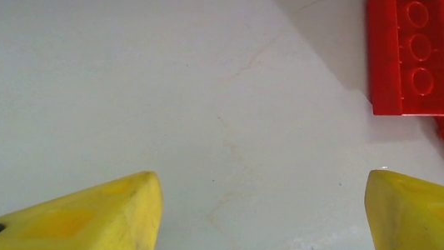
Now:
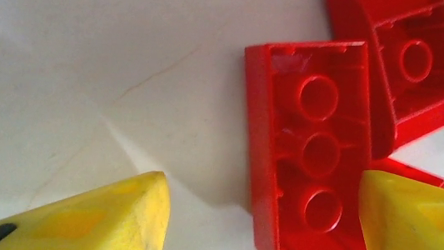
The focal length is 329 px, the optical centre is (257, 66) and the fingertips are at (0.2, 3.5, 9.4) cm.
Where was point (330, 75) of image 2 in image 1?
[423, 3]
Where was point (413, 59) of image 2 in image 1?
out of view
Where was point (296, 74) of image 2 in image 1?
out of view
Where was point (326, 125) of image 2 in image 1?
[422, 31]
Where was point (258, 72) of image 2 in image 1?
out of view
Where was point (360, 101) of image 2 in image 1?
[441, 19]
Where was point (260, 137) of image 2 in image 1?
[383, 37]
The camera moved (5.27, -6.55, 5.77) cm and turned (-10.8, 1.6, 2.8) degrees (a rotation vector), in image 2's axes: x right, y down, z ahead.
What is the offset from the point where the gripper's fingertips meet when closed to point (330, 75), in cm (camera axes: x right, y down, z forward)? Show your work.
Match in image 1: (423, 3)
Lens distortion: small
Corrected for the turn = (423, 3) rotated by (10.8, -1.6, -2.8) degrees = (416, -72)
Shift in y = -72 − 75 = -147 px
Pixels from centre = -72 − 66 = -138 px
Depth = (focal length × move down − pixels from centre × move ahead) ÷ shift = (329 × (-6.55) − (-138) × 5.77) ÷ (-147) = (-2154.95 − (-796.26)) ÷ (-147) = -1358.69 ÷ (-147) = 9.2 cm
Right of the camera = (x − centre x) × depth ÷ focal length = (330 − 257) × 9.2 ÷ 329 = 2.0 cm
Down from the camera = (y − centre y) × depth ÷ focal length = (75 − 66) × 9.2 ÷ 329 = 0.3 cm
Offset = (right, down, depth) − fingertips = (2.0, 0.3, 9.2) − (0.2, 3.5, 9.4) = (1.8, -3.2, -0.2) cm
Would the fingertips close on that exact spot? no
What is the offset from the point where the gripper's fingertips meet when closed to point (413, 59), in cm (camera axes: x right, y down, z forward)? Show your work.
Match in image 1: out of view, so can't triangulate
Estimated depth ≈ 10.4 cm
Right of the camera = (x − centre x) × depth ÷ focal length = (413 − 257) × 10.4 ÷ 329 = 4.9 cm
Down from the camera = (y − centre y) × depth ÷ focal length = (59 − 66) × 10.4 ÷ 329 = -0.2 cm
Offset = (right, down, depth) − fingertips = (4.9, -0.2, 10.4) − (0.2, 3.5, 9.4) = (4.7, -3.7, 1.0) cm
Would the fingertips close on that exact spot? no
